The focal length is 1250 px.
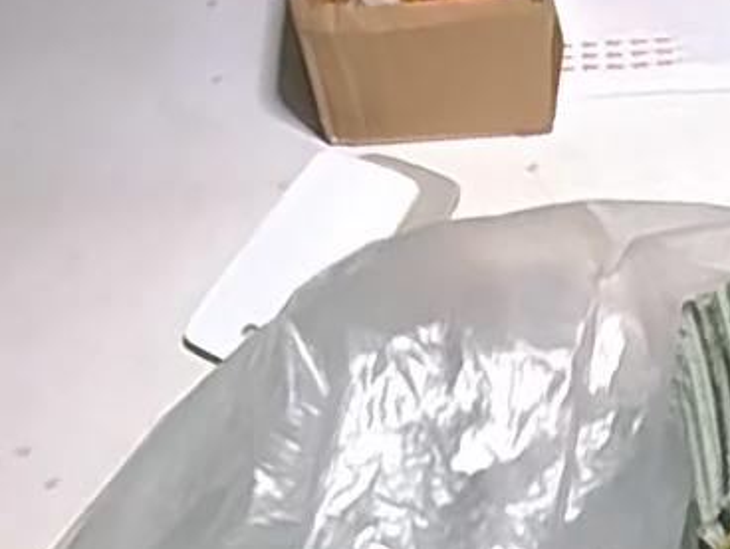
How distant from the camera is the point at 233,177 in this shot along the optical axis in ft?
1.796

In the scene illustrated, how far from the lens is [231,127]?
0.570m

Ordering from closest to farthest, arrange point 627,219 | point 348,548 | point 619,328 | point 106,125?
1. point 348,548
2. point 619,328
3. point 627,219
4. point 106,125

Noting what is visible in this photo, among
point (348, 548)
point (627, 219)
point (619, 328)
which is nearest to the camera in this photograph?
point (348, 548)

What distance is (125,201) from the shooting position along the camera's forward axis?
548 mm

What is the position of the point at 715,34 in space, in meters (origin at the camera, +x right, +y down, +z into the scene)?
(0.158, -0.108, 0.553)

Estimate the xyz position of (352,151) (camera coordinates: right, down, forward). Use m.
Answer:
(-0.005, -0.052, 0.533)

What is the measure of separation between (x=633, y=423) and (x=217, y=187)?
28.1 centimetres

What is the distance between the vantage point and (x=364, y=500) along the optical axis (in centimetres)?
28.2

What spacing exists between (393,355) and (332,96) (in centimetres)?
24.3

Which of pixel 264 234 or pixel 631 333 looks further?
pixel 264 234

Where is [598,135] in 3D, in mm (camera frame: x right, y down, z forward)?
(100, -60, 530)

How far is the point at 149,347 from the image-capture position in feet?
1.624

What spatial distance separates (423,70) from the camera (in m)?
0.507

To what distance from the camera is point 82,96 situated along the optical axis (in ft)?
1.957

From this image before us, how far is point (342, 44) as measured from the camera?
0.495 metres

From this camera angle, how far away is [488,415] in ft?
0.948

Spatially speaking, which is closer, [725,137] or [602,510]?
[602,510]

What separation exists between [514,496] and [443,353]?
3.8 centimetres

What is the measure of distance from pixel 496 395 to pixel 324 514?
4.8 centimetres

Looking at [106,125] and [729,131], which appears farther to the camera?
[106,125]

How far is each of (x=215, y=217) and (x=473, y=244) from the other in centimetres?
20.6

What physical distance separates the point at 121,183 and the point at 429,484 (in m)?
0.309
